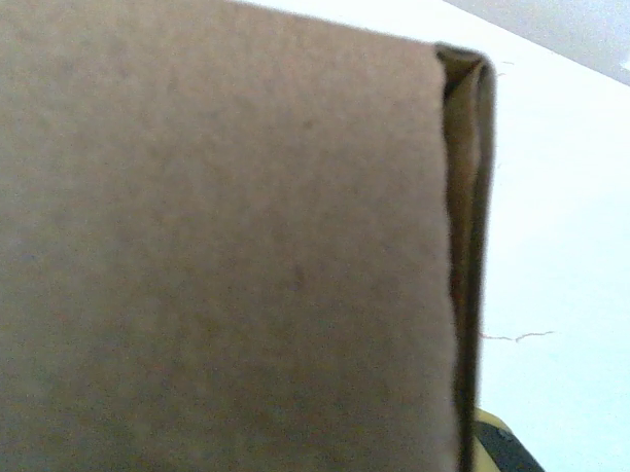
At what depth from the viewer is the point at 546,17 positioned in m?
0.295

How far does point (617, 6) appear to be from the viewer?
10.87 inches

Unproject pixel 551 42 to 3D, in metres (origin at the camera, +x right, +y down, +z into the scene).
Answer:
(0.181, -0.148, 0.304)

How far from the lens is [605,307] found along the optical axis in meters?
0.222

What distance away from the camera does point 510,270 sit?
217mm

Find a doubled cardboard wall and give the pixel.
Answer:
[216,244]

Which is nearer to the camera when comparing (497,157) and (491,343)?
(491,343)

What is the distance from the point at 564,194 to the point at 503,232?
5.7 centimetres

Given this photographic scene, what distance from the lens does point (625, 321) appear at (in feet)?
0.726

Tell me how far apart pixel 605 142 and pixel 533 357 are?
169mm

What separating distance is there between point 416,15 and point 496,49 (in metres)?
0.062

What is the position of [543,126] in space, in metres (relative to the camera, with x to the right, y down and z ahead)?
(0.151, -0.072, 0.264)

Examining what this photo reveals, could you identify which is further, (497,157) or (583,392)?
(497,157)

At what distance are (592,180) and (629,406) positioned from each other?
134 millimetres

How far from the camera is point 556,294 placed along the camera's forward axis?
0.218 metres

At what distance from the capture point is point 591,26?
291 millimetres

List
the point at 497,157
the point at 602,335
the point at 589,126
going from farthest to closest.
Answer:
1. the point at 589,126
2. the point at 497,157
3. the point at 602,335

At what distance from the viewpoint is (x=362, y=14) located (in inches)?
10.47
